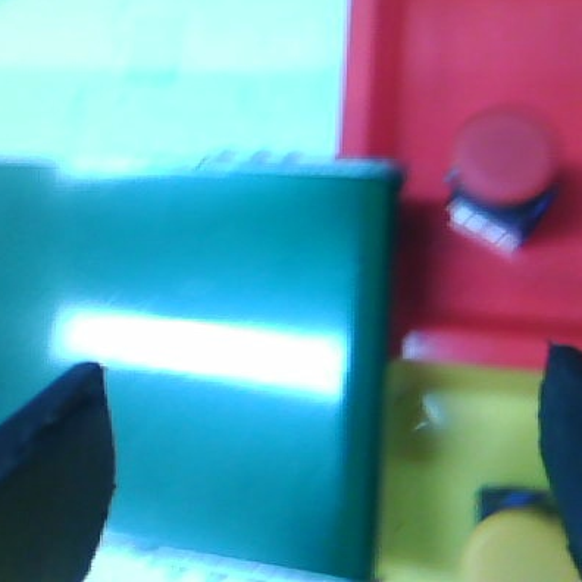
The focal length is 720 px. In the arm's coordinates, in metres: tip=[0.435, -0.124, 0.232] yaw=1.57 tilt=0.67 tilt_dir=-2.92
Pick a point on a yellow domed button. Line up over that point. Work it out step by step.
Yellow domed button: at (521, 544)
Going straight down, the gripper lands at: (422, 424)
Error right in the image: about 0.033 m
Error up in the image: about -0.037 m
Image right, in the arm's axes = (cos(yaw), sin(yaw)) = (cos(1.57), sin(1.57)) = (0.001, 1.000)
Image up, in the arm's axes = (-sin(yaw), cos(yaw)) = (-1.000, 0.001)
Move = error right * image right + error up * image up = 0.033 * (0.001, 1.000) + (-0.037) * (-1.000, 0.001) = (0.037, 0.033) m
Target = tip + move = (0.435, -0.124) + (0.037, 0.033) = (0.472, -0.091) m
Length of the move = sqrt(0.037^2 + 0.033^2) = 0.050 m
Lined up to begin with (within 0.02 m)? 0.050 >= 0.02, so no
